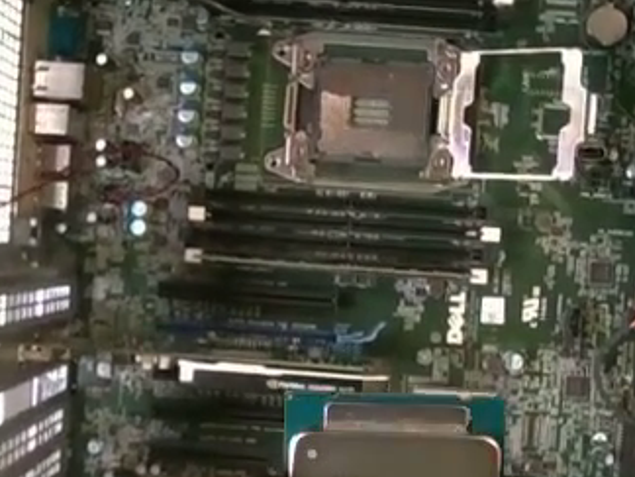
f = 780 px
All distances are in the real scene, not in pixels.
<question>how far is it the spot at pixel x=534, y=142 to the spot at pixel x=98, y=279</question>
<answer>Approx. 9.1 inches.</answer>
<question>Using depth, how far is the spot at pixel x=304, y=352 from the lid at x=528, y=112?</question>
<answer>Approx. 6.5 inches.</answer>
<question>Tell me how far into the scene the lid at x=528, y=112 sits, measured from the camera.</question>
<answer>Approx. 15.3 inches.</answer>
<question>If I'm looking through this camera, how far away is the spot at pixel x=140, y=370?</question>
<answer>Approx. 15.5 inches.</answer>
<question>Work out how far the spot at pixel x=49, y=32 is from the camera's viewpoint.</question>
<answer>Approx. 14.9 inches.</answer>
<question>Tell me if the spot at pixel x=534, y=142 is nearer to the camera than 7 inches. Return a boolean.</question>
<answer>False</answer>
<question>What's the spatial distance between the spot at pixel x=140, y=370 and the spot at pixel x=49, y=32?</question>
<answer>Approx. 6.8 inches.</answer>
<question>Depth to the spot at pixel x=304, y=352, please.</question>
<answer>Approx. 15.4 inches.</answer>
